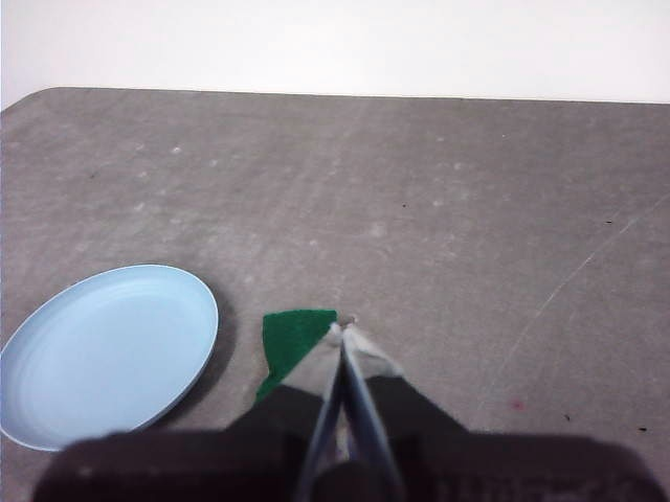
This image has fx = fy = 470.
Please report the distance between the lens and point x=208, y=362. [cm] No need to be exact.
44

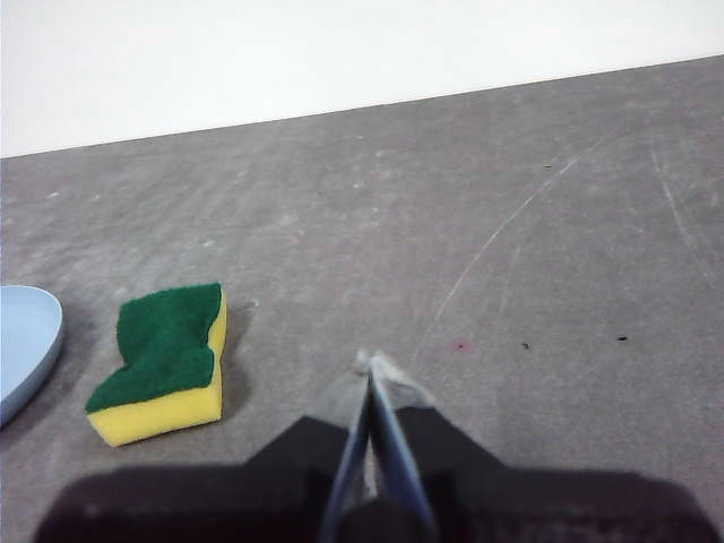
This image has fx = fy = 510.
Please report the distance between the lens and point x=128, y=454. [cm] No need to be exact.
28

